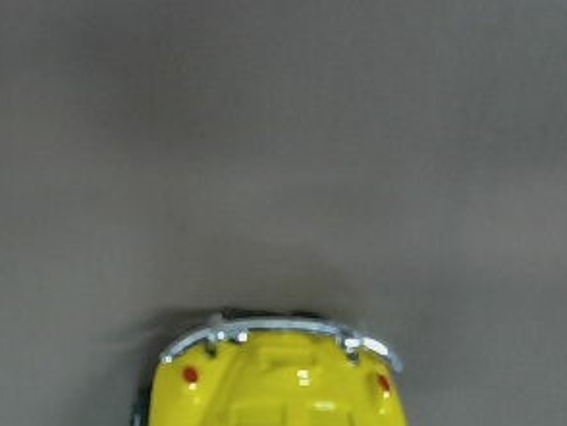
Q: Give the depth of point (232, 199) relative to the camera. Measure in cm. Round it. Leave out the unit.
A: 16
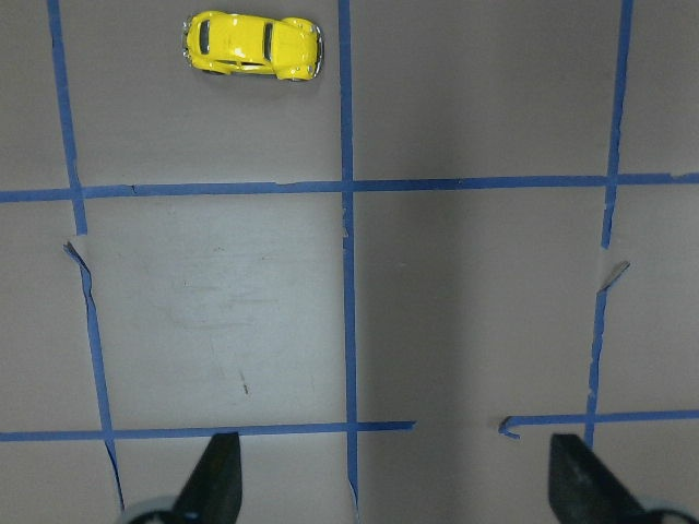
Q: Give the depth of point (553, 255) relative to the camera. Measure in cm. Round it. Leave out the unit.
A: 49
